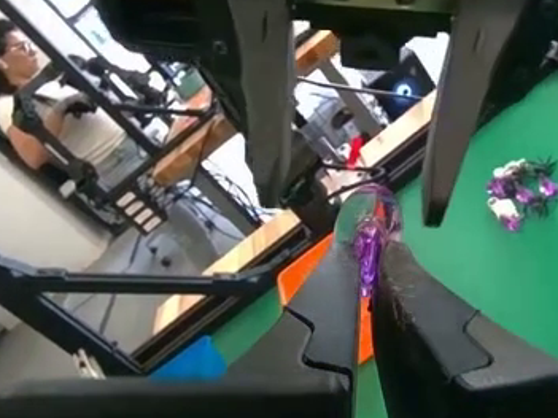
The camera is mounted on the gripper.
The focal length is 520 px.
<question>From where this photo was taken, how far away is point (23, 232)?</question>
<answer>397.9 centimetres</answer>
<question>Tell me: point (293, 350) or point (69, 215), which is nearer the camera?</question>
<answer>Point (293, 350)</answer>
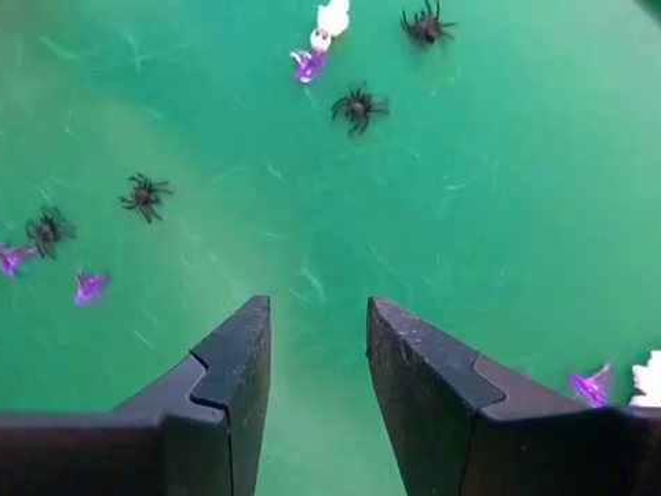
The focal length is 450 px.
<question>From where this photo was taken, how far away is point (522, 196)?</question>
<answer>26.1 centimetres</answer>
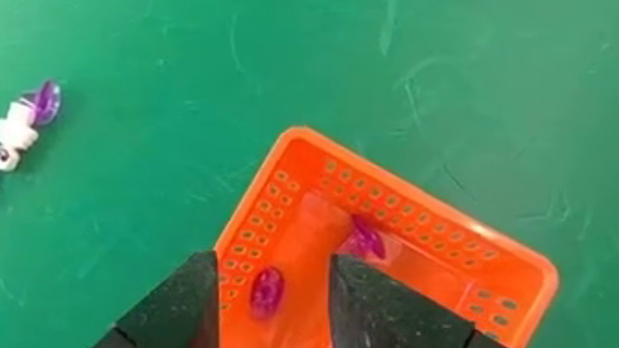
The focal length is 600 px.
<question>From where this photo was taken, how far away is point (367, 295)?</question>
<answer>8.9 centimetres</answer>
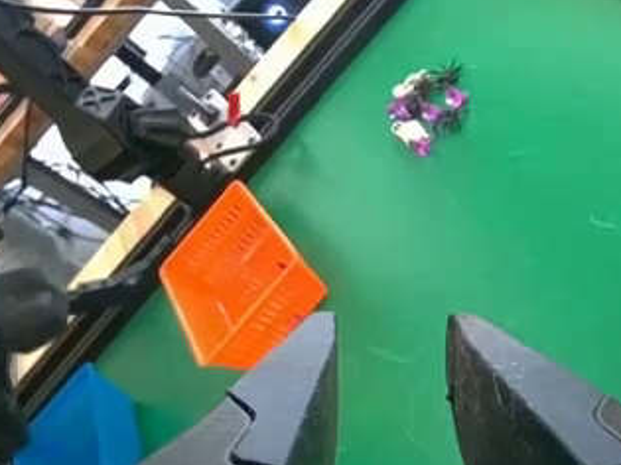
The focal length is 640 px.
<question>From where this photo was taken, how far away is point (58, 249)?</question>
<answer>197.2 centimetres</answer>
